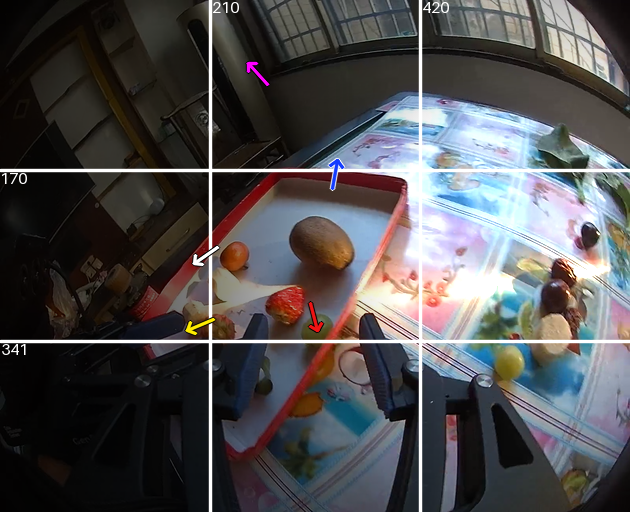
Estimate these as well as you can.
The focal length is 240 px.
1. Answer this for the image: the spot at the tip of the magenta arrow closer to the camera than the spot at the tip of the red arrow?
No
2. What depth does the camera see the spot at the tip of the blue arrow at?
Approximately 358 mm
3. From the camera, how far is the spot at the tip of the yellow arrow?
Approximately 226 mm
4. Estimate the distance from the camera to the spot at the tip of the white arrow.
Approximately 267 mm
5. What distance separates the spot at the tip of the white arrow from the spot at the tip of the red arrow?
Approximately 182 mm
